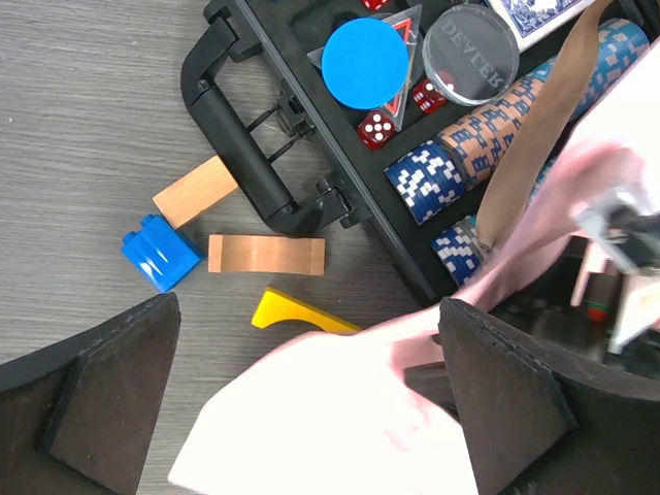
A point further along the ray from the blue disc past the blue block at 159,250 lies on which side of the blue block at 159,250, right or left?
left
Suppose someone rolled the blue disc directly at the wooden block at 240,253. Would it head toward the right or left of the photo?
left
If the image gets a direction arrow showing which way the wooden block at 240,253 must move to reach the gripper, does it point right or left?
right
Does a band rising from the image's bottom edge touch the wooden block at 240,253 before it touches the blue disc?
yes
